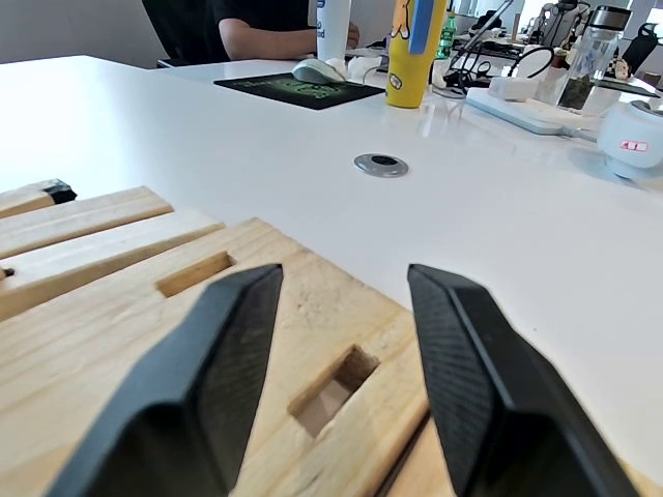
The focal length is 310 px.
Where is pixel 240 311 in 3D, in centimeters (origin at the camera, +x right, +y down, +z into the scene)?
(-2.1, 1.1, 7.0)

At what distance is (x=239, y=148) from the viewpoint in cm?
34.3

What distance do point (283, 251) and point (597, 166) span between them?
442 millimetres

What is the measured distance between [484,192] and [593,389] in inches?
8.22

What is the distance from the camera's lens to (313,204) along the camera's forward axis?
10.18 inches

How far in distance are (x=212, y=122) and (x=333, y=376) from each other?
1.302 ft

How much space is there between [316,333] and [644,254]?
27.1 cm

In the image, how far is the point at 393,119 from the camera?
19.74 inches

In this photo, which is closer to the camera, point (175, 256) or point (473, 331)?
point (473, 331)

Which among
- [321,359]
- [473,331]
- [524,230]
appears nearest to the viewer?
[473,331]

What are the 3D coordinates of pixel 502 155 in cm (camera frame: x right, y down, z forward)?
(21.2, -13.7, 40.1)

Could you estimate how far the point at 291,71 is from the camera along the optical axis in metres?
0.771

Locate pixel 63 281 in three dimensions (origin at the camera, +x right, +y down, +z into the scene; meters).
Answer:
(-0.124, 0.008, 0.143)

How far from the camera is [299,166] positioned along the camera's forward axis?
0.318 metres

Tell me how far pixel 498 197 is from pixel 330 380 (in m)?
0.261

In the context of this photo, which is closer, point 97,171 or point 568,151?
point 97,171

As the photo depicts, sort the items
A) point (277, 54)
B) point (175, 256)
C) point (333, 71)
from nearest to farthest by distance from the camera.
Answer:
point (175, 256), point (333, 71), point (277, 54)

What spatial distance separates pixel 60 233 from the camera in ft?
0.563

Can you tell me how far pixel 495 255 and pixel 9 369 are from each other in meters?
0.254

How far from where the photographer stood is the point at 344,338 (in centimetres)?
12.6

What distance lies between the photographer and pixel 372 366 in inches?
4.72

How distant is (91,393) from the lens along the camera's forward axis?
0.100 m

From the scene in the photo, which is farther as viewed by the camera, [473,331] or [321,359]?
[321,359]
